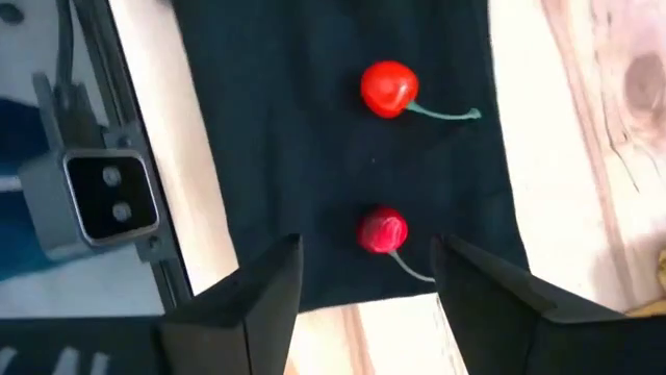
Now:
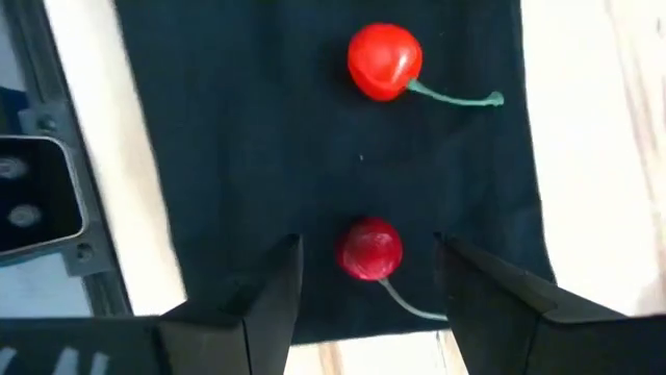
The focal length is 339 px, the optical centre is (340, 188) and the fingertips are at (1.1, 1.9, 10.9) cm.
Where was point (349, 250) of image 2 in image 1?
[366, 230]
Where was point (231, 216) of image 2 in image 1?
[274, 206]
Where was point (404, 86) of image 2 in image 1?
[404, 108]
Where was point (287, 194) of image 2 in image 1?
[317, 189]
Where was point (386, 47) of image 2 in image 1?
[390, 80]
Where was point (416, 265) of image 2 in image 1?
[418, 241]
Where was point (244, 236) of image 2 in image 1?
[284, 222]
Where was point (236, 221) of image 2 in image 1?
[279, 210]
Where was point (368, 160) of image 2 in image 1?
[378, 162]
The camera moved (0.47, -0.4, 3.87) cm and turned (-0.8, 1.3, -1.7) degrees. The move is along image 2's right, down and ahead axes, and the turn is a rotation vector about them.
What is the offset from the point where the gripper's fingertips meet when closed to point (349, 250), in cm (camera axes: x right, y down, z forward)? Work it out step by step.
Match in image 1: (366, 230)
Lens distortion: small
With the camera's turn undone = (366, 230) rotated by (0.8, -1.3, 1.7) degrees = (357, 226)
Disparity in y = 226 - 250 = -24 px
Pixels from centre = 226 - 188 = 38 px
Depth = (focal length × move down - pixels from centre × move ahead) / disparity = (339 × (-0.4) - 38 × 3.87) / (-24) = (-135.6 - 147.06) / (-24) = -282.66 / (-24) = 11.8 cm
Right of the camera = (x - centre x) × depth / focal length = (349 - 340) × 11.8 / 339 = 0.3 cm
Down from the camera = (y - centre y) × depth / focal length = (250 - 188) × 11.8 / 339 = 2.2 cm
Offset = (right, down, depth) - fingertips = (0.3, 2.2, 11.8) - (1.1, 1.9, 10.9) = (-0.8, 0.3, 0.9) cm
Between the fingers? maybe
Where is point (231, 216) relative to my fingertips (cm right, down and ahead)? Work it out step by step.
Match in image 1: (274, 206)
Lens distortion: small
With the camera's turn undone = (274, 206) rotated by (0.8, -1.3, 1.7) degrees = (266, 199)
Disparity in x = 266 - 231 = 35 px
Pixels from centre = 266 - 340 = -74 px
Depth = (focal length × move right - pixels from centre × move ahead) / disparity = (339 × 0.47 - (-74) × 3.87) / 35 = (159.33 - (-286.38)) / 35 = 445.71 / 35 = 12.7 cm
Right of the camera = (x - centre x) × depth / focal length = (231 - 340) × 12.7 / 339 = -4.1 cm
Down from the camera = (y - centre y) × depth / focal length = (216 - 188) × 12.7 / 339 = 1.0 cm
Offset = (right, down, depth) - fingertips = (-4.1, 1.0, 12.7) - (1.1, 1.9, 10.9) = (-5.2, -0.9, 1.8) cm
Between the fingers? no
